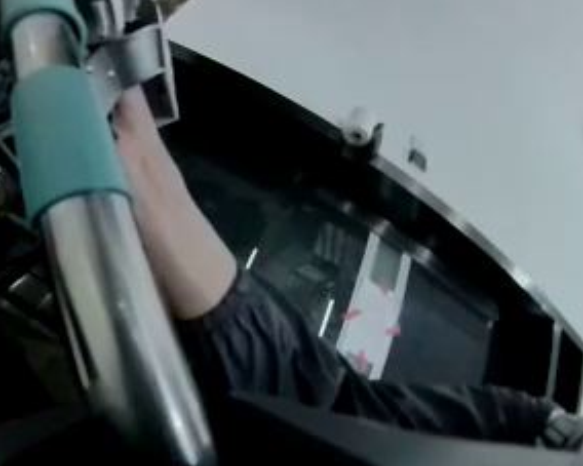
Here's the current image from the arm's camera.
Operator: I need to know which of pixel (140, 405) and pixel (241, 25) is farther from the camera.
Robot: pixel (241, 25)
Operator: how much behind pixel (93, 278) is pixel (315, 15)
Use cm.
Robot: about 129.8 cm
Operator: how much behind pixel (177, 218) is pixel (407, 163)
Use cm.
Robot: about 108.3 cm
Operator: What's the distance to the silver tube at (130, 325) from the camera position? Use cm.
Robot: about 6.9 cm
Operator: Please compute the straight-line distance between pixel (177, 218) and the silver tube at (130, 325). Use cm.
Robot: about 15.7 cm
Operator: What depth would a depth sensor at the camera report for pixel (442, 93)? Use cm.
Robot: about 156.1 cm
